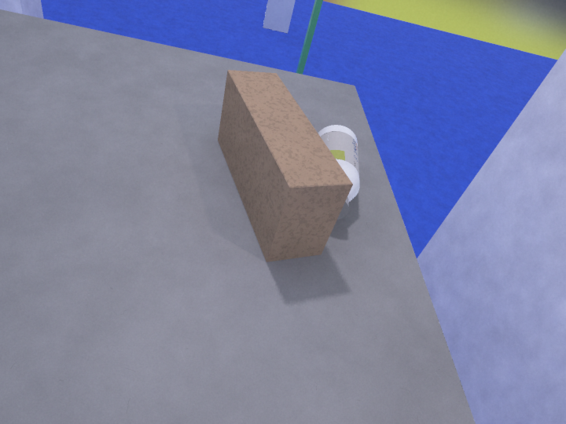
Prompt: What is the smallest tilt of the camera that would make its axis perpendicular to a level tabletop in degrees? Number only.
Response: 49

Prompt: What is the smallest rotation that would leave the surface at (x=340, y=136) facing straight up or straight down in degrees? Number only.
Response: 4

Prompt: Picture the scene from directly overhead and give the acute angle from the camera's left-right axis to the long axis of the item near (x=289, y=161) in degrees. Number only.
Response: 70

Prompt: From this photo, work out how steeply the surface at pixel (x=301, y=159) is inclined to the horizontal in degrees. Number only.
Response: 0

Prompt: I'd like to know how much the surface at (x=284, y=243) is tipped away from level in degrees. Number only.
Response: 90

